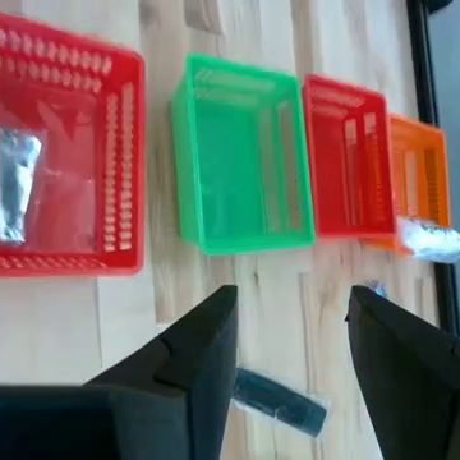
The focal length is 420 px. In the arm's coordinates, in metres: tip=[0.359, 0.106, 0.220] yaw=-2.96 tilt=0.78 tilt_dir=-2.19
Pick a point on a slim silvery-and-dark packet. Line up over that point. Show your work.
Slim silvery-and-dark packet: at (17, 142)
Going straight down, the gripper lands at: (81, 296)
Gap right in the picture: about -0.050 m
Gap up in the picture: about 0.102 m
Picture right, in the arm's axes = (cos(yaw), sin(yaw)) = (cos(-2.96), sin(-2.96)) = (-0.984, -0.181)
Picture up, in the arm's axes = (-sin(yaw), cos(yaw)) = (0.181, -0.984)
Move = gap right * picture right + gap up * picture up = -0.050 * (-0.984, -0.181) + 0.102 * (0.181, -0.984) = (0.068, -0.091) m
New position = tip + move = (0.359, 0.106) + (0.068, -0.091) = (0.427, 0.015) m
Distance to move = sqrt(0.068^2 + (-0.091)^2) = 0.114 m
Lined up before moving (within 0.02 m)? 0.114 >= 0.02, so no
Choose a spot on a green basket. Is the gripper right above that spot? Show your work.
Green basket: at (242, 153)
Going straight down, the gripper lands at: (81, 296)
Gap right in the picture: about 0.133 m
Gap up in the picture: about 0.133 m
Picture right, in the arm's axes = (cos(yaw), sin(yaw)) = (cos(-2.96), sin(-2.96)) = (-0.984, -0.181)
Picture up, in the arm's axes = (-sin(yaw), cos(yaw)) = (0.181, -0.984)
Move = gap right * picture right + gap up * picture up = 0.133 * (-0.984, -0.181) + 0.133 * (0.181, -0.984) = (-0.107, -0.155) m
New position = tip + move = (0.359, 0.106) + (-0.107, -0.155) = (0.252, -0.049) m
Distance to move = sqrt((-0.107)^2 + (-0.155)^2) = 0.188 m
Lined up (within 0.02 m)? 0.188 >= 0.02, so no
